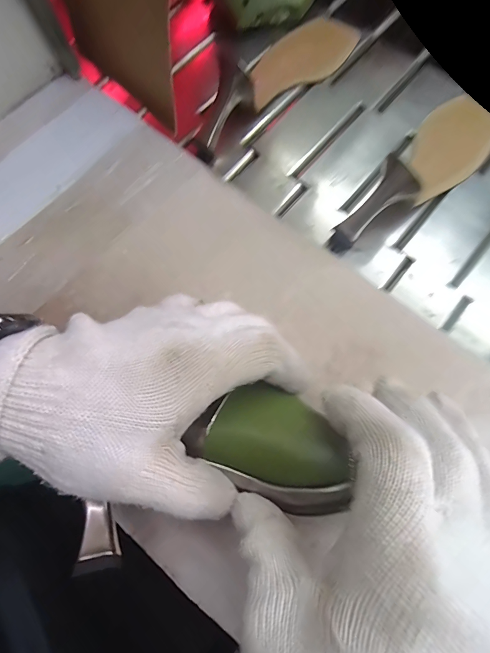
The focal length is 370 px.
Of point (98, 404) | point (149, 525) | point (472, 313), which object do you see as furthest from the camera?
point (472, 313)

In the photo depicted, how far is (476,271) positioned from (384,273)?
0.088 meters

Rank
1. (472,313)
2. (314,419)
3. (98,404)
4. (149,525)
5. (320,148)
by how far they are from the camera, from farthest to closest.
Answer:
(320,148) → (472,313) → (149,525) → (314,419) → (98,404)

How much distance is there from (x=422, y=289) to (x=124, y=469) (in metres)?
0.304

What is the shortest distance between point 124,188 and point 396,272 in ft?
0.849

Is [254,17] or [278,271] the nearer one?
[278,271]

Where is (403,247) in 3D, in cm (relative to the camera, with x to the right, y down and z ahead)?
(15.5, -7.7, 35.8)

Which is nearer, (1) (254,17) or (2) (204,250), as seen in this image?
(2) (204,250)

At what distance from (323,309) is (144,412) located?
171 mm

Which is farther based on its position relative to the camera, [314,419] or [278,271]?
[278,271]

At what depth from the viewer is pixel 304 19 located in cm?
43.6

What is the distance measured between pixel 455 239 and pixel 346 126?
16.8 cm

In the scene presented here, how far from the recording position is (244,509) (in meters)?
0.188

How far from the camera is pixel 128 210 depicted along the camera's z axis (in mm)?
308

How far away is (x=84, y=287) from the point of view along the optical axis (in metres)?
0.287

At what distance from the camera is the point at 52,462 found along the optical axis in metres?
0.155

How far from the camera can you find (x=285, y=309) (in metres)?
0.284

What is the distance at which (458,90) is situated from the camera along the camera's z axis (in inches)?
16.31

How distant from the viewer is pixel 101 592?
306 mm

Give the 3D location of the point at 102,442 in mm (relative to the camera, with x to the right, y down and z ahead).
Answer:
(-60, 49, 154)

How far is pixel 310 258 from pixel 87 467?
0.217 meters

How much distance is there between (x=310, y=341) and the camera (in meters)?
0.277

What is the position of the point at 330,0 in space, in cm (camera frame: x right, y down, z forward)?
(10.5, -40.2, 45.0)
